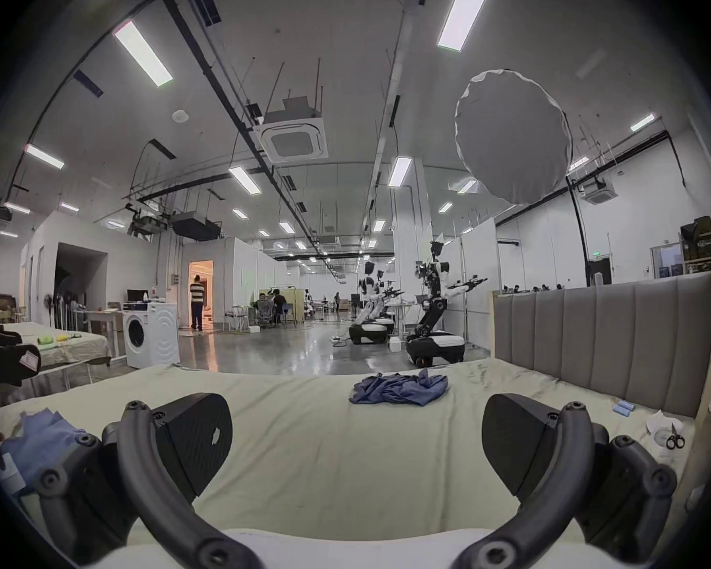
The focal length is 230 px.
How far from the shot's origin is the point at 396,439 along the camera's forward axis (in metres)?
0.467

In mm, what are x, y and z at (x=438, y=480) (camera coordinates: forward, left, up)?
(300, -157, -366)

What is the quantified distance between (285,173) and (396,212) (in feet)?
13.248

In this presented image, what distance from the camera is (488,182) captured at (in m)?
1.243

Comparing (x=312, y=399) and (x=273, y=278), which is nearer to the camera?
(x=312, y=399)

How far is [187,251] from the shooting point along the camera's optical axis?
6766mm

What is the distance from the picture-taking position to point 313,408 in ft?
2.175

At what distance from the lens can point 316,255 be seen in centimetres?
845.7

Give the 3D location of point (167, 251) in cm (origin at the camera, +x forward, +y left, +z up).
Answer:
(603.7, 651.4, 118.1)

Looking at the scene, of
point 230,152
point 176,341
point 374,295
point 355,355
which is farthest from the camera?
point 230,152

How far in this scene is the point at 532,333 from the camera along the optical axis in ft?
2.557

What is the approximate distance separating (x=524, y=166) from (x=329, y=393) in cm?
156.1

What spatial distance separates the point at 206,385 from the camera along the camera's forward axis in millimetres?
783

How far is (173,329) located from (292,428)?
2.946m

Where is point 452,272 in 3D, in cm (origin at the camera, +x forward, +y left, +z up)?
(387.1, -176.0, 23.1)

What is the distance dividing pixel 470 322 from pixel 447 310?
84.2 centimetres

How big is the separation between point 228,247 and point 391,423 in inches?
317.50

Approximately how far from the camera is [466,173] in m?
7.186

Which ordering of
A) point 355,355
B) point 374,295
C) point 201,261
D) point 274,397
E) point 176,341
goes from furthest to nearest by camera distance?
1. point 201,261
2. point 374,295
3. point 355,355
4. point 176,341
5. point 274,397

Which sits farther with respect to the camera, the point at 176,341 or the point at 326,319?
the point at 326,319

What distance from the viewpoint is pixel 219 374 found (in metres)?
0.955

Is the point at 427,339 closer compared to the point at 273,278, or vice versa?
the point at 427,339

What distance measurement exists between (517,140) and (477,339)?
2.846 meters
